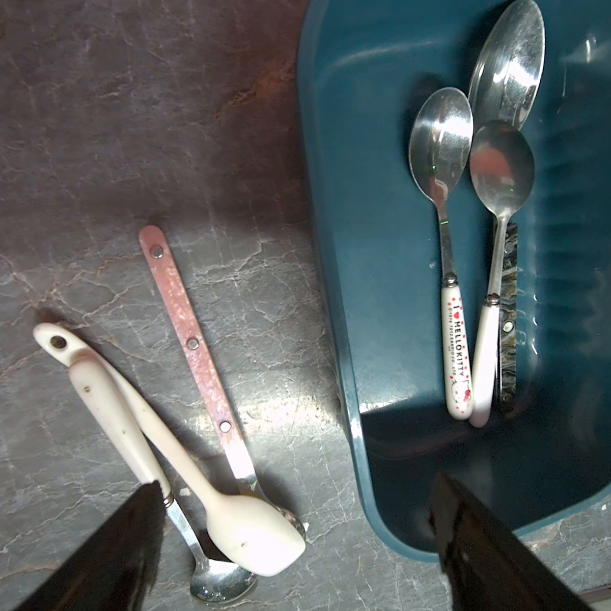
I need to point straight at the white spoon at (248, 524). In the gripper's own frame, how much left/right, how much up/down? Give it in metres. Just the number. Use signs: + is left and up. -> [0.027, -0.093]
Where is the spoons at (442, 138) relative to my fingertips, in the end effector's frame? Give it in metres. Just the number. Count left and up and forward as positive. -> [-0.072, 0.079, 0.129]
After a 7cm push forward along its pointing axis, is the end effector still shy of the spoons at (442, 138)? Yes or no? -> yes
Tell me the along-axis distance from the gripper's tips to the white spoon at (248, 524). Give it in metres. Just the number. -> 0.051
